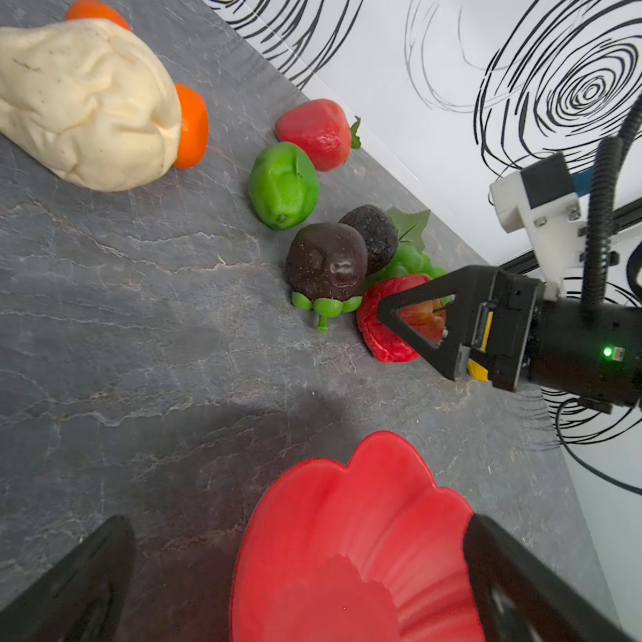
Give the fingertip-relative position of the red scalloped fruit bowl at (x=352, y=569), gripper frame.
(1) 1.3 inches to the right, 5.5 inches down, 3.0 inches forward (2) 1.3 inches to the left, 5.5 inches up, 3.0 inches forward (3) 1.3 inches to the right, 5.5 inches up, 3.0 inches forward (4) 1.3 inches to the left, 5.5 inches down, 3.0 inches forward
1
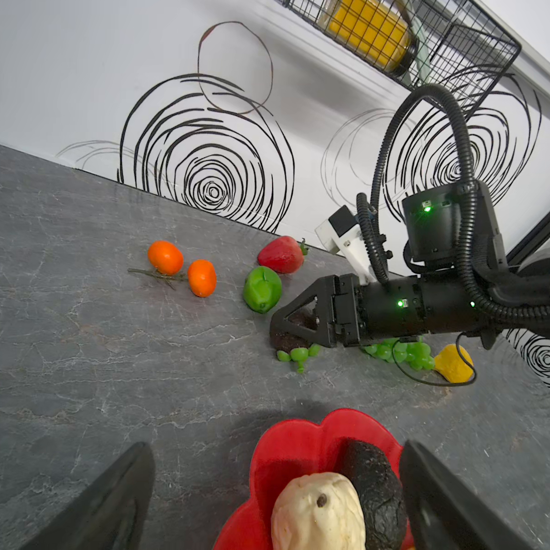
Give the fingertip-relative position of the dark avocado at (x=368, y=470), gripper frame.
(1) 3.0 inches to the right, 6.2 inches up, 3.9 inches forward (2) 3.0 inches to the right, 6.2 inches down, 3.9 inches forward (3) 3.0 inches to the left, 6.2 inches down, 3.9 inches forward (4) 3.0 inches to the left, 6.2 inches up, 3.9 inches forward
2
